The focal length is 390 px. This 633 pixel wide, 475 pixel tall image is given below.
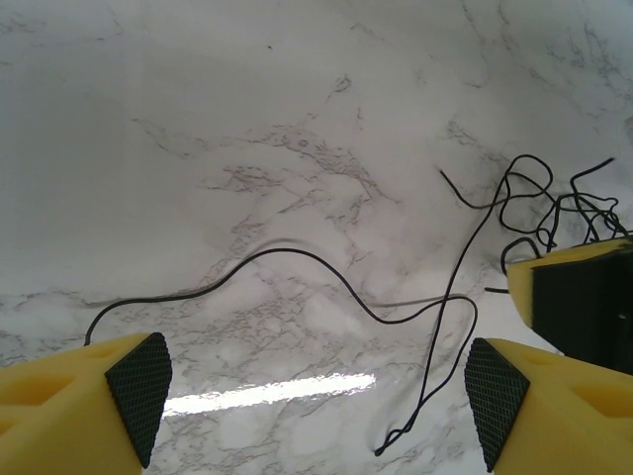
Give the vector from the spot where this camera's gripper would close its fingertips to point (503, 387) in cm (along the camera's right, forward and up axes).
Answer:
(3.8, -1.6, -0.1)

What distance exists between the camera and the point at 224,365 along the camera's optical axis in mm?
198

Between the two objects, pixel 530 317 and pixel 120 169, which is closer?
pixel 120 169

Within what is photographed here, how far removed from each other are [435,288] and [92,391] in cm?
22.2

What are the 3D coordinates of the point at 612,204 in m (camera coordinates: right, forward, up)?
(0.262, 0.336, 0.028)

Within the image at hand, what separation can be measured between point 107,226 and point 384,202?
152mm

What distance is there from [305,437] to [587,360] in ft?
0.492

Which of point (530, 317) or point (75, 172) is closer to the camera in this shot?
point (75, 172)

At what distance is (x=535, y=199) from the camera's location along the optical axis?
29.5 cm

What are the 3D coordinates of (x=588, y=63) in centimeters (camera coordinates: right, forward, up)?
(23.1, 32.1, 14.5)

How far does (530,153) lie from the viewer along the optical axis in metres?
0.292

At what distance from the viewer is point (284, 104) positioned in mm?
210

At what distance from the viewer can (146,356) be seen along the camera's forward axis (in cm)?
8.6

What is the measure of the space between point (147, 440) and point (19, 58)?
16.7 centimetres

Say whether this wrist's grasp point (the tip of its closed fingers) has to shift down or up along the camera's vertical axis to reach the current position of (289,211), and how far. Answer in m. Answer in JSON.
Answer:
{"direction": "up", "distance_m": 0.044}

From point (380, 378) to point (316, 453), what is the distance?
57 mm

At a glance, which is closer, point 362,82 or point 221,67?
point 221,67

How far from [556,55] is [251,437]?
352 millimetres

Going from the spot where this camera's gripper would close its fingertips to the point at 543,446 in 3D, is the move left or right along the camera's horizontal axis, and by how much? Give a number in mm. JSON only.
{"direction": "right", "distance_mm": 38}

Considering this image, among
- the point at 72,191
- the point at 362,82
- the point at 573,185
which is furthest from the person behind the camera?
the point at 573,185

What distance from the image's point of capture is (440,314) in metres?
0.255

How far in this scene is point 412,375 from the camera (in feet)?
0.811

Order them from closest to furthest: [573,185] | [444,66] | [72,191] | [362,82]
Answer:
[72,191] → [362,82] → [444,66] → [573,185]

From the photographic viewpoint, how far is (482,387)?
8.7 cm

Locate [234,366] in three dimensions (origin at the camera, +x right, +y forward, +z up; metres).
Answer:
(-0.041, 0.200, -0.067)

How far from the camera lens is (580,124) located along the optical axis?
1.038ft

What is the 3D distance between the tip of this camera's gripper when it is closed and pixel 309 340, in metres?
0.126
